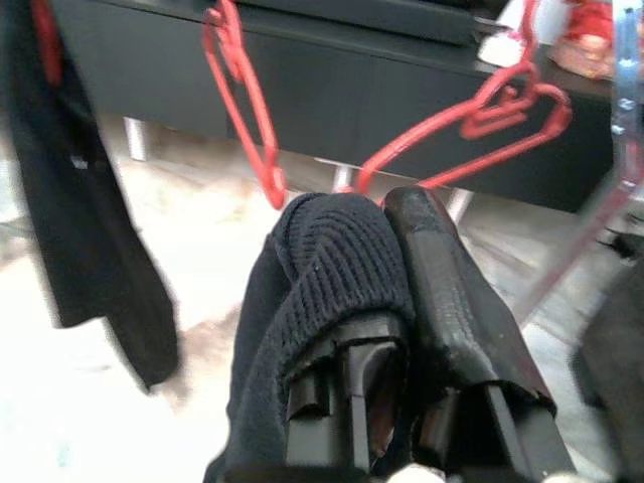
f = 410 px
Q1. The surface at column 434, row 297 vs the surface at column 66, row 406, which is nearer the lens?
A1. The surface at column 434, row 297.

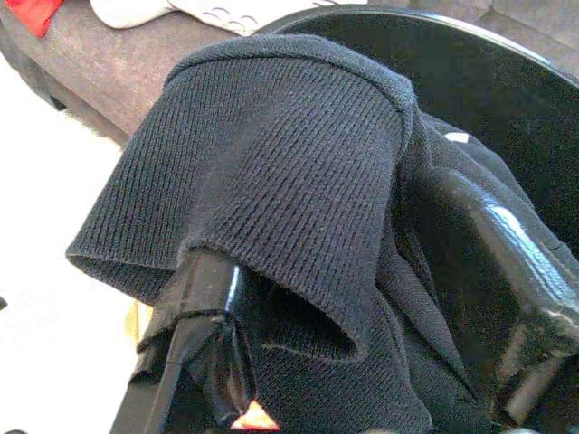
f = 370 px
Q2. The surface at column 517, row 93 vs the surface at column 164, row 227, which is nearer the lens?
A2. The surface at column 164, row 227.

